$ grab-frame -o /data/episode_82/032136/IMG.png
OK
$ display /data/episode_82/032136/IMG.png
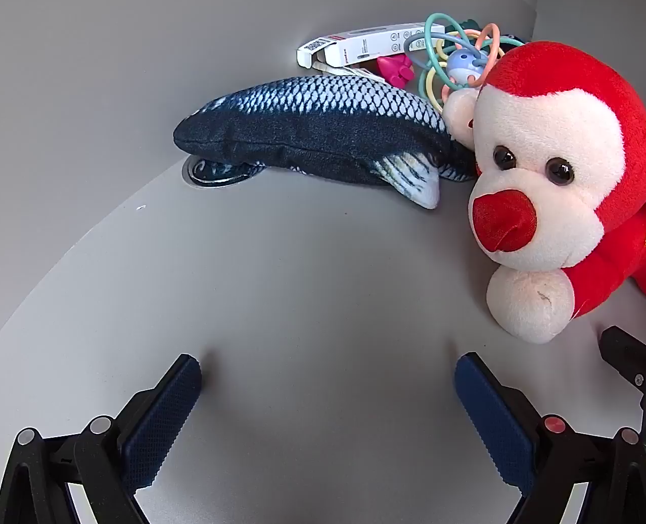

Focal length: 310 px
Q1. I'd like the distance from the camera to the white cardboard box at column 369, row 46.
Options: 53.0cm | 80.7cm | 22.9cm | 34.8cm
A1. 22.9cm

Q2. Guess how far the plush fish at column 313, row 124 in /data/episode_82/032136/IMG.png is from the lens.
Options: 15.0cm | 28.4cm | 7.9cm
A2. 15.0cm

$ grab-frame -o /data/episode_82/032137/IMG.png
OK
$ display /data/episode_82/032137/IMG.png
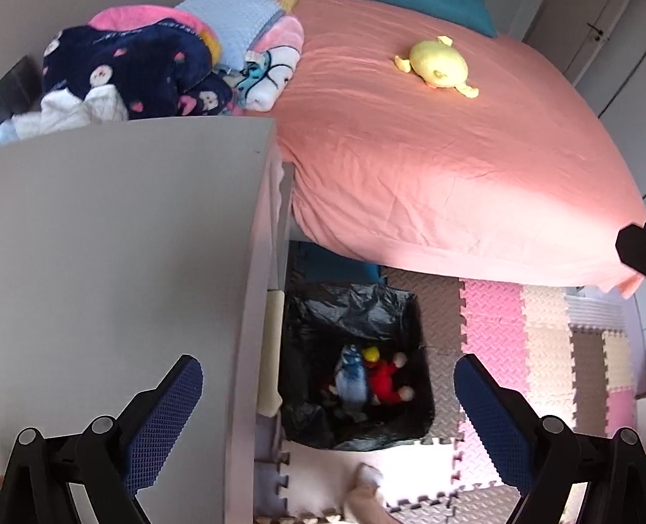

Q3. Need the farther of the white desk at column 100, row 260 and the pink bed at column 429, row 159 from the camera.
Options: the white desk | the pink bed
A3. the pink bed

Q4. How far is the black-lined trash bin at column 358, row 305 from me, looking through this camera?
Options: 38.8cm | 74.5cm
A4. 74.5cm

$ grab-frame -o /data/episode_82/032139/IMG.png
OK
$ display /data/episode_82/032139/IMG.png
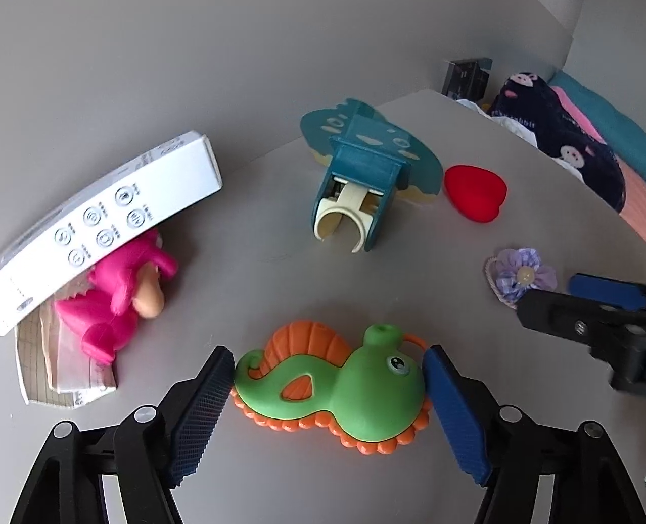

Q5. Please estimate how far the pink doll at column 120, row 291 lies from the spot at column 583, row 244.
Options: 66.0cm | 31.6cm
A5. 31.6cm

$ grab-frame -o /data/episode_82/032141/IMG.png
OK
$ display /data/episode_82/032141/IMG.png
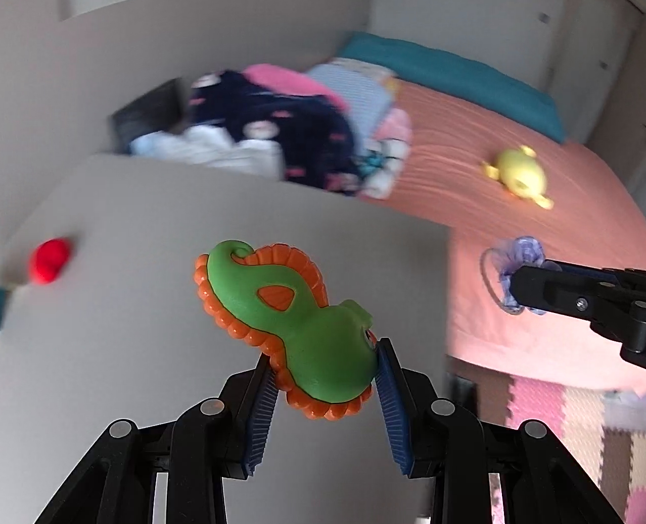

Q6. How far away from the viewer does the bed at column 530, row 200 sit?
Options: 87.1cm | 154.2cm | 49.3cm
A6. 87.1cm

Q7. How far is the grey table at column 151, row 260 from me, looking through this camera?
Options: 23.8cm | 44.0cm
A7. 23.8cm

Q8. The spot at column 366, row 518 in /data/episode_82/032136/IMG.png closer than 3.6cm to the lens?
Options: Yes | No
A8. No

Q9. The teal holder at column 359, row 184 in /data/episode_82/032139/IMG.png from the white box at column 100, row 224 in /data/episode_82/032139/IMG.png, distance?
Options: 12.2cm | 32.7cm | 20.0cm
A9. 12.2cm

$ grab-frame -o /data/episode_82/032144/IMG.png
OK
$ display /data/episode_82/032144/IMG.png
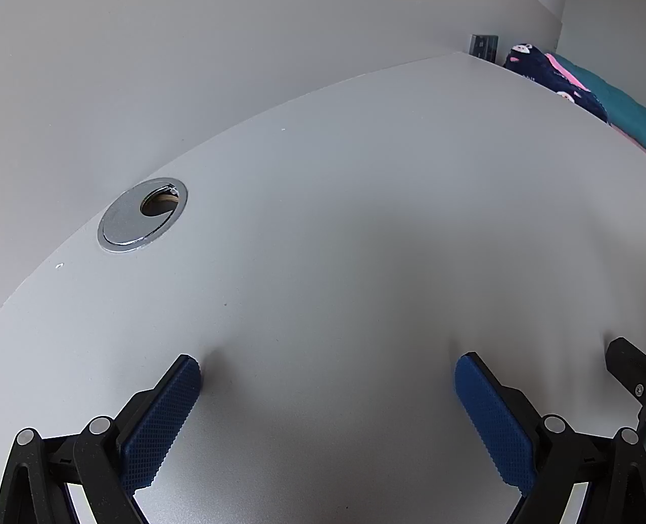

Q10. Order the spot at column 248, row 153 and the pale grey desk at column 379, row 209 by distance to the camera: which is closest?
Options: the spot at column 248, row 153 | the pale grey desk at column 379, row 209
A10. the pale grey desk at column 379, row 209

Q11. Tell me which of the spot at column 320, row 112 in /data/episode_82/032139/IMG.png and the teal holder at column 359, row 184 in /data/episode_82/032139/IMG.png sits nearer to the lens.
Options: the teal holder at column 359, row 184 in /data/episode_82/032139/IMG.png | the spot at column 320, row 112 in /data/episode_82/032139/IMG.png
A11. the spot at column 320, row 112 in /data/episode_82/032139/IMG.png

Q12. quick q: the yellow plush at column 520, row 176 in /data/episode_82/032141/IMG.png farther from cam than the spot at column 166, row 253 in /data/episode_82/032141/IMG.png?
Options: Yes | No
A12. Yes

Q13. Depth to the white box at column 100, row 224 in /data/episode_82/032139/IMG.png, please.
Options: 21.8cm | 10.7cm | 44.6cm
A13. 10.7cm

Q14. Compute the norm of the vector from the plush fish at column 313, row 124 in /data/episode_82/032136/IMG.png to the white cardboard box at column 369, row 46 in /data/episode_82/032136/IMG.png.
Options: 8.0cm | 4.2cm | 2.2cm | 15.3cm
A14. 15.3cm

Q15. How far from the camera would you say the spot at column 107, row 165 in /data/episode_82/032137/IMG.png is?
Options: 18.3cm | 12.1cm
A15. 18.3cm

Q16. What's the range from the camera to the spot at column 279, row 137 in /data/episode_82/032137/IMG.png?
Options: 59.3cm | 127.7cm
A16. 59.3cm

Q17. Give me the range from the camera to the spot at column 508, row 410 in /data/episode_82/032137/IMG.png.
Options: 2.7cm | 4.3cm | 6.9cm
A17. 6.9cm

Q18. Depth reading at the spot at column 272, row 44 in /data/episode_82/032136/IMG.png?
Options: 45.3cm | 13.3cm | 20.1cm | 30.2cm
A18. 20.1cm

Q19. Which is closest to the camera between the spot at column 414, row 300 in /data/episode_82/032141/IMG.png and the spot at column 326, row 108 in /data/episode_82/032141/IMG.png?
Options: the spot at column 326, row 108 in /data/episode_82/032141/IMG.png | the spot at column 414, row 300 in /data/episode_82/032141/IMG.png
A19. the spot at column 414, row 300 in /data/episode_82/032141/IMG.png

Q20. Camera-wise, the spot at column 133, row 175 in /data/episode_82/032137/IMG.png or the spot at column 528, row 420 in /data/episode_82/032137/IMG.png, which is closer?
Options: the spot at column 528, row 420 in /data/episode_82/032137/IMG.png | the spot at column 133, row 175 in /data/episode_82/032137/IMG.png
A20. the spot at column 528, row 420 in /data/episode_82/032137/IMG.png

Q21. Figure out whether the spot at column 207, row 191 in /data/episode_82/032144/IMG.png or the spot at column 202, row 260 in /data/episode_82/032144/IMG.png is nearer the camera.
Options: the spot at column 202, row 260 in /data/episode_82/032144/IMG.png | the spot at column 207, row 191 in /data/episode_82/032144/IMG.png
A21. the spot at column 202, row 260 in /data/episode_82/032144/IMG.png

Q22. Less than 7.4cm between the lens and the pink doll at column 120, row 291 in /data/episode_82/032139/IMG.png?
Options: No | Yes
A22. No

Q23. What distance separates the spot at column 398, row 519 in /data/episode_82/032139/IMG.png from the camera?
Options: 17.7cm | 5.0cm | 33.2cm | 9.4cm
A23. 9.4cm

